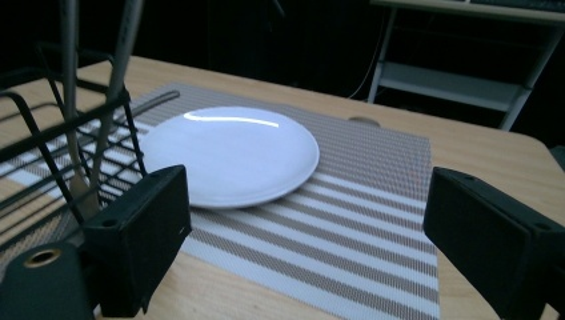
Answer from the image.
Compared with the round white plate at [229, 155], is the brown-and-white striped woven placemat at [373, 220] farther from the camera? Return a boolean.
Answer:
False
